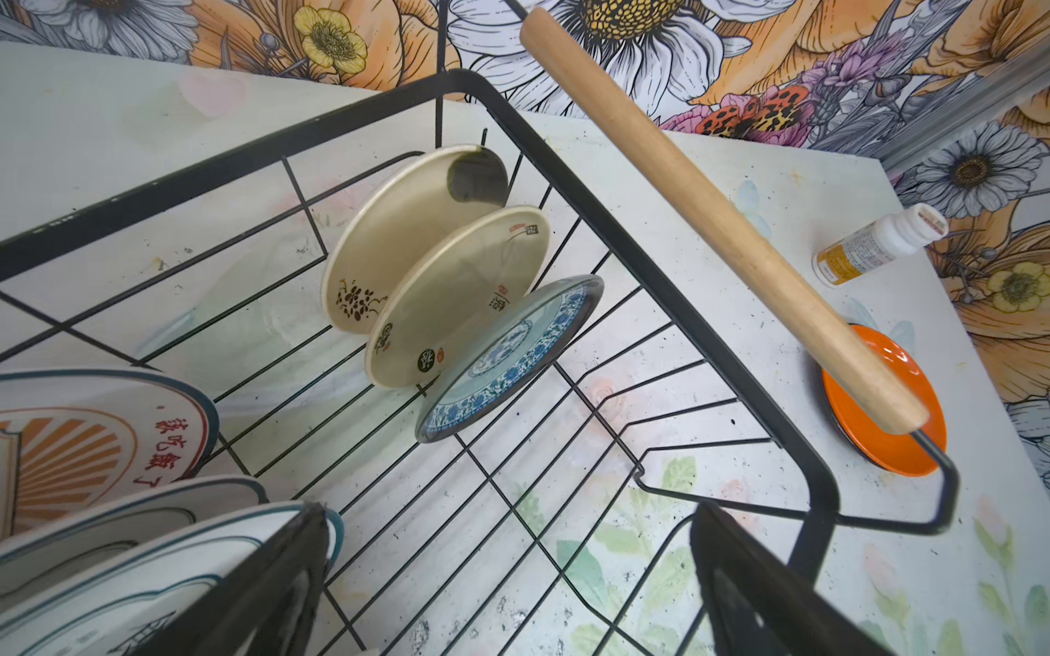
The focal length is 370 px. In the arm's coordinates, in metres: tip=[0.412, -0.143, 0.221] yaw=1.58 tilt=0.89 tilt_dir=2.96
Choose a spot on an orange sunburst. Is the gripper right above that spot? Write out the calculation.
Orange sunburst: at (74, 443)
Spot straight below the gripper: (444, 500)
Error right in the picture ≈ -0.183 m
Error up in the picture ≈ 0.028 m
Picture right, in the arm's axes = (cos(yaw), sin(yaw)) = (cos(1.58), sin(1.58)) = (-0.009, 1.000)
Picture up, in the arm's axes = (-sin(yaw), cos(yaw)) = (-1.000, -0.009)
Move = error right × picture right + error up × picture up = -0.183 × (-0.009, 1.000) + 0.028 × (-1.000, -0.009) = (-0.026, -0.183) m
Goal = tip + move = (0.412, -0.143) + (-0.026, -0.183) = (0.386, -0.326) m
Distance to move = √((-0.026)² + (-0.183)²) = 0.185 m
Lined up (within 0.02 m)? 0.185 ≥ 0.02, so no
